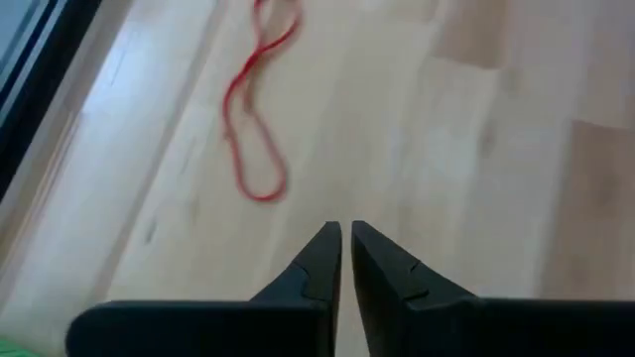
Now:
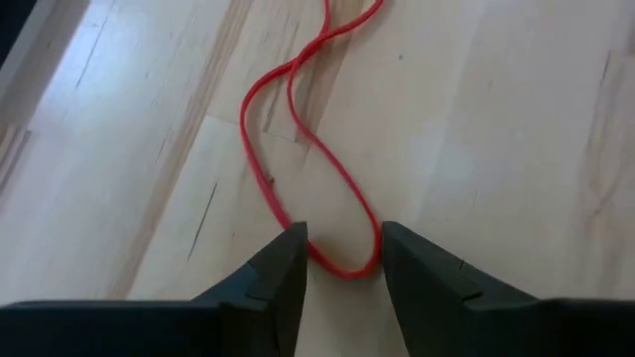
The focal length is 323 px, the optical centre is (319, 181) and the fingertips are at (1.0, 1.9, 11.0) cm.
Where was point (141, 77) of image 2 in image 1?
[151, 77]
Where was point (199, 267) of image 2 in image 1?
[180, 199]
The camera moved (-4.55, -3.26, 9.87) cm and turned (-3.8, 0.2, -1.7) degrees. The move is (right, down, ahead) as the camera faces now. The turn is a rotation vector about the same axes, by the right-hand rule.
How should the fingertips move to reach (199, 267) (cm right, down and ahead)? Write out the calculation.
In image 1: (180, 199)
Lens distortion: small
With the camera's turn undone = (180, 199) rotated by (3.8, -0.2, 1.7) degrees = (179, 173)
Parallax in y = 173 - 267 = -94 px
Pixels from centre = 173 - 181 = -8 px
Depth = (focal length * move down - pixels from centre * move ahead) / parallax = (323 * (-3.26) - (-8) * 9.87) / (-94) = (-1052.98 - (-78.96)) / (-94) = -974.02 / (-94) = 10.4 cm
Right of the camera = (x - centre x) * depth / focal length = (199 - 319) * 10.4 / 323 = -3.9 cm
Down from the camera = (y - centre y) * depth / focal length = (267 - 181) * 10.4 / 323 = 2.8 cm
Offset = (right, down, depth) - fingertips = (-3.9, 2.8, 10.4) - (1.0, 1.9, 11.0) = (-4.9, 0.9, -0.6) cm
Would the fingertips close on that exact spot? maybe
